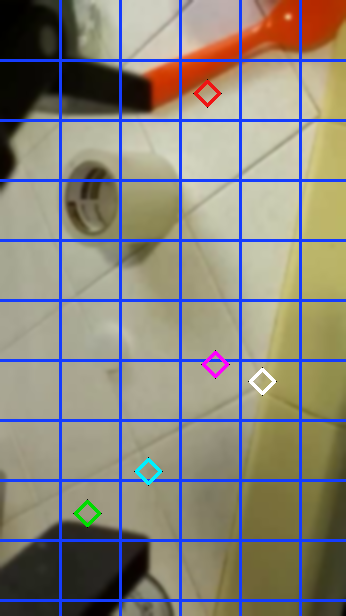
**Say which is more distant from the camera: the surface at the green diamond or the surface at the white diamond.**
surface at the green diamond

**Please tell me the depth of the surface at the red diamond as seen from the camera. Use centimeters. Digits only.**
44.2

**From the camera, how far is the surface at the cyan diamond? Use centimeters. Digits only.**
50.9

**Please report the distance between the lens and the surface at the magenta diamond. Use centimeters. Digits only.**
46.4

